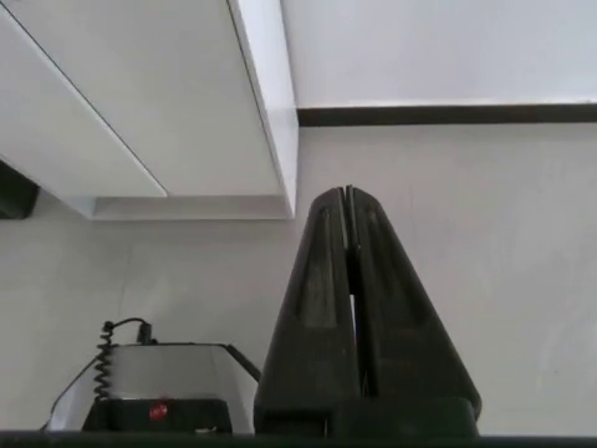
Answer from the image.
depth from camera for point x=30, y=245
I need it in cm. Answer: 104.8 cm
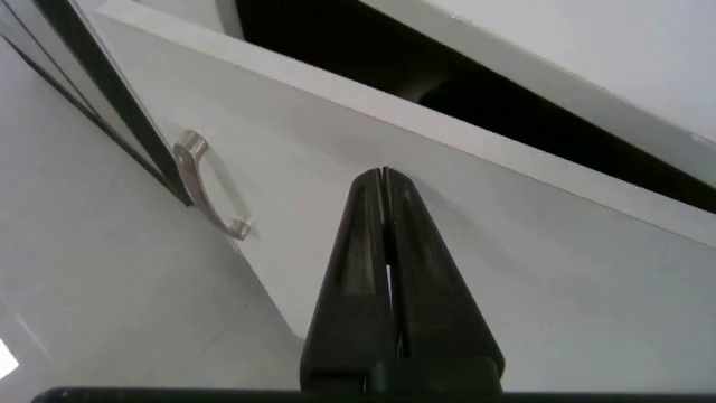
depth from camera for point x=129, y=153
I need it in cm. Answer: 106.3 cm
